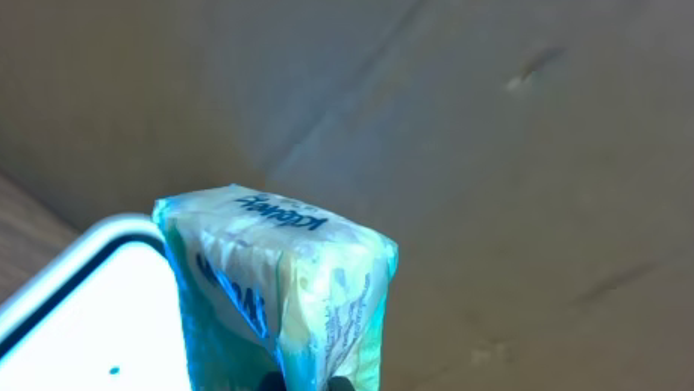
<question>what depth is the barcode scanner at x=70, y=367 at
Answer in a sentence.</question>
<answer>In this image, the depth of the barcode scanner at x=70, y=367 is roughly 164 millimetres.</answer>
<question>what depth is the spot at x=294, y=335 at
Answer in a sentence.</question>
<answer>In this image, the depth of the spot at x=294, y=335 is roughly 79 millimetres.</answer>
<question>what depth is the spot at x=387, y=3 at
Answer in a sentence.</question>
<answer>In this image, the depth of the spot at x=387, y=3 is roughly 183 millimetres.</answer>
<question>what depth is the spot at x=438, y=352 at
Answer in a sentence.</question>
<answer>In this image, the depth of the spot at x=438, y=352 is roughly 269 millimetres.</answer>
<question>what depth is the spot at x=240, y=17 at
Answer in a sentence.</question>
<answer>In this image, the depth of the spot at x=240, y=17 is roughly 199 millimetres.</answer>
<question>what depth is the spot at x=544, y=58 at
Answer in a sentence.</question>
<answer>In this image, the depth of the spot at x=544, y=58 is roughly 181 millimetres.</answer>
